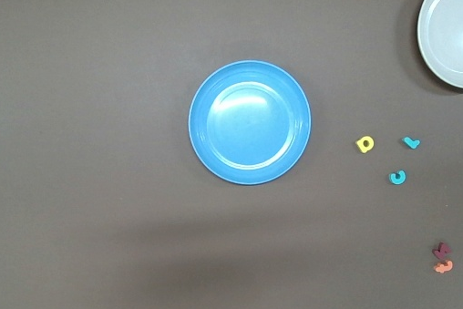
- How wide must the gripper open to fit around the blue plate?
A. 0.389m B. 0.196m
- B
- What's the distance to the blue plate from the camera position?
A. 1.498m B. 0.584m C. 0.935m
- B
